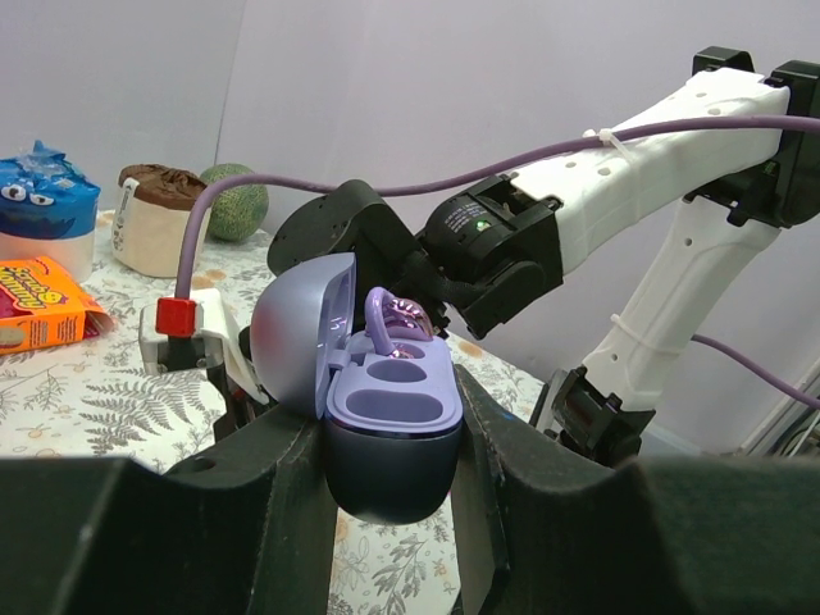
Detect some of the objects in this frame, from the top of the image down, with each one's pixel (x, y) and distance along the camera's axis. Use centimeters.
1. blue plastic bag: [42, 196], 51.3 cm
2. beige container: [155, 203], 61.1 cm
3. green melon: [237, 213], 77.3 cm

